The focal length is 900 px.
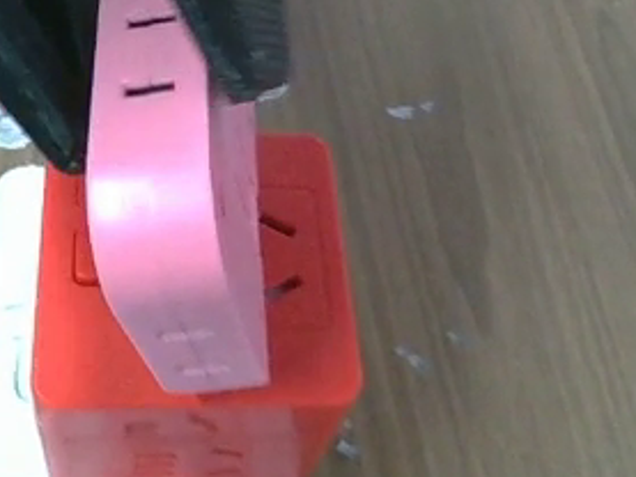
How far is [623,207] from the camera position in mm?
307

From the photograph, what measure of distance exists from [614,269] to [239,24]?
0.691ft

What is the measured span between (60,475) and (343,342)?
0.07 m

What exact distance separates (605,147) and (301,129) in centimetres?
10.6

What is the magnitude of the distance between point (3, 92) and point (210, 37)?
0.106 ft

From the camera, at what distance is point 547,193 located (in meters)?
0.30

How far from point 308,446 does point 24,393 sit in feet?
0.24

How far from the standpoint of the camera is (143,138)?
114 millimetres

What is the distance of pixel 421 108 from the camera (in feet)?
1.03

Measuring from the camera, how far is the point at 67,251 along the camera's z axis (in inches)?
6.53

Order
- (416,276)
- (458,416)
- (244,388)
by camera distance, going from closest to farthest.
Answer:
(244,388) → (458,416) → (416,276)

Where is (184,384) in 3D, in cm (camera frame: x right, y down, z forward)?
(-2.1, 2.3, 14.3)

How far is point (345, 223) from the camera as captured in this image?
0.939ft

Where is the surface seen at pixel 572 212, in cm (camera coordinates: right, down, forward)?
(8.3, -0.9, 30.3)

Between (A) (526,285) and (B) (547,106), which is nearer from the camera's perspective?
(A) (526,285)

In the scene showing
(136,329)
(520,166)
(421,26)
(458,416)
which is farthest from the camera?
(421,26)

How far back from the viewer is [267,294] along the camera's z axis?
0.555 feet

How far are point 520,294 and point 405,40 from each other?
105mm

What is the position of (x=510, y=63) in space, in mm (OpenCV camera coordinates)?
(70, -65, 333)

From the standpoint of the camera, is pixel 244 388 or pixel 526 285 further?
pixel 526 285

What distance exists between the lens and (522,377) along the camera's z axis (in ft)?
0.89

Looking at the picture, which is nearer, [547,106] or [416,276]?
[416,276]

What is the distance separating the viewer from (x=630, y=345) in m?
0.28
